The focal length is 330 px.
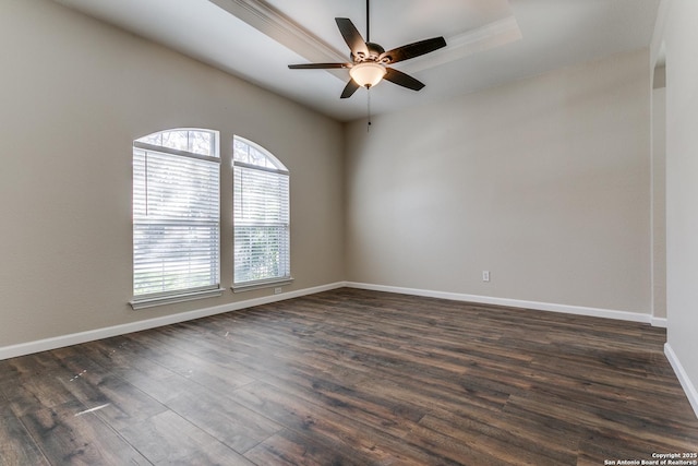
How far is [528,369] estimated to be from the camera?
93.0 inches

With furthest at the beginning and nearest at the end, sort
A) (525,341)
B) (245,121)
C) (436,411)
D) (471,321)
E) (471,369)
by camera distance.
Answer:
1. (245,121)
2. (471,321)
3. (525,341)
4. (471,369)
5. (436,411)

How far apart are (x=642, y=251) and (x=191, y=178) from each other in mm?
5037

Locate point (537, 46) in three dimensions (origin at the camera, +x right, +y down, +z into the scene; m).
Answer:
(2.00, -1.99, 3.50)

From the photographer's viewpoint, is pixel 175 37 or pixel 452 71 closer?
pixel 175 37

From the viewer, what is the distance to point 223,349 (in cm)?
282

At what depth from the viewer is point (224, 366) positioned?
2477 mm

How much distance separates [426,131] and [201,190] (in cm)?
333

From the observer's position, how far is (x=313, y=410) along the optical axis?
6.05 ft

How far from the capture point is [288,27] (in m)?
3.38

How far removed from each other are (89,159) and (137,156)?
16.3 inches

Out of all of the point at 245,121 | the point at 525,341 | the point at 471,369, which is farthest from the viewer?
the point at 245,121

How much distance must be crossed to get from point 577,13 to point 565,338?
116 inches

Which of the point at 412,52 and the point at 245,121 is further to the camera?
the point at 245,121

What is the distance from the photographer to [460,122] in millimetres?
4719

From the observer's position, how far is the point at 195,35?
130 inches

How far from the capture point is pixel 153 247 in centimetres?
347

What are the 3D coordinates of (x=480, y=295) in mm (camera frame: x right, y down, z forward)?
(1824, 863, 4559)

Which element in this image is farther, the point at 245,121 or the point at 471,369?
the point at 245,121

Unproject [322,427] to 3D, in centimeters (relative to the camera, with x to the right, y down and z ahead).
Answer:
(-14, 100, 169)

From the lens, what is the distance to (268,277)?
4.71 m

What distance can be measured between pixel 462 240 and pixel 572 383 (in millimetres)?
2713

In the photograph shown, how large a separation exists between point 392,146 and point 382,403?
4.27m
